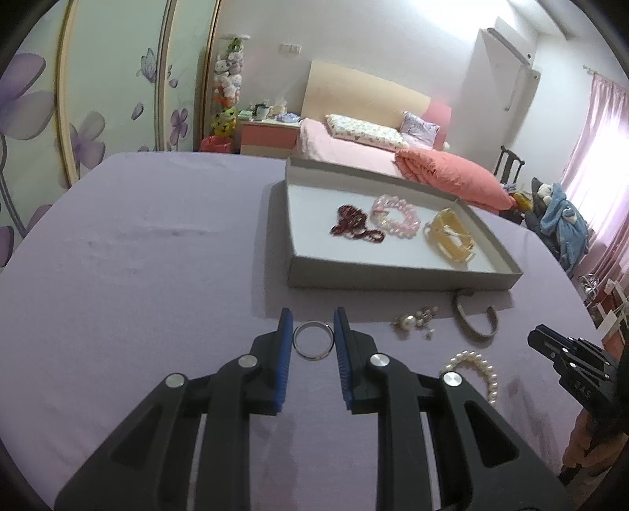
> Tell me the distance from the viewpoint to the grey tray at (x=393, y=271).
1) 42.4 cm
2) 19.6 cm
2
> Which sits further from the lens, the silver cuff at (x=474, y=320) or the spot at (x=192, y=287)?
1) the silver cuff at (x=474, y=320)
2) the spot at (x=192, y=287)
1
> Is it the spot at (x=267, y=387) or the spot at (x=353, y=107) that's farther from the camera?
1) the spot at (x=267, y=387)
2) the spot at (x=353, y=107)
2
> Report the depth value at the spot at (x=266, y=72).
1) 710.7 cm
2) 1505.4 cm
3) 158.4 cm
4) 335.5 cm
3
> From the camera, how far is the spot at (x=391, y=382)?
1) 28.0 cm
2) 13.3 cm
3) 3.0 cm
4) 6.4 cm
4
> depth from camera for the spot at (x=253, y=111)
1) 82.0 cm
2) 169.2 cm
2
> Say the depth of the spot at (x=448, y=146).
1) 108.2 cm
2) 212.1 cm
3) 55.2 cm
2
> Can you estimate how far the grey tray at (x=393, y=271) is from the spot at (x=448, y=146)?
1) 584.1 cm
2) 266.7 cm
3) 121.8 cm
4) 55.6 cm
2
